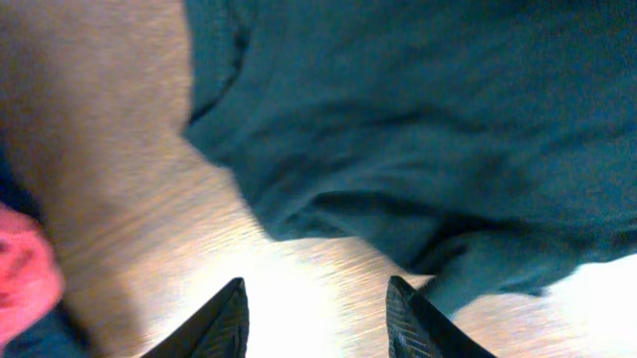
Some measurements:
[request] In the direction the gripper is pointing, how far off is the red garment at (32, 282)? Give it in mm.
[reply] about 74 millimeters
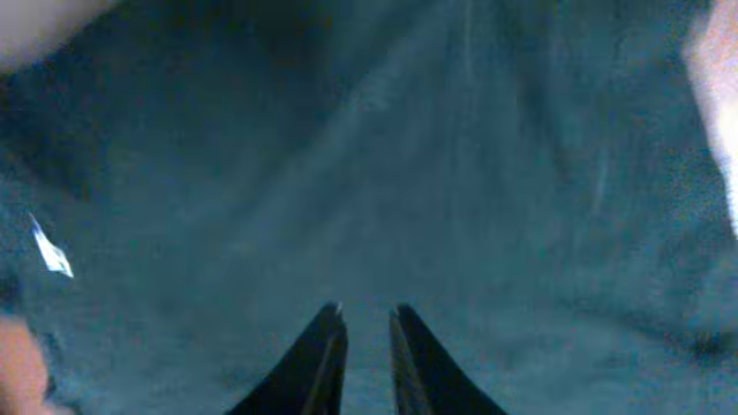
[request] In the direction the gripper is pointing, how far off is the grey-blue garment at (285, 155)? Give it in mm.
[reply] about 125 millimeters
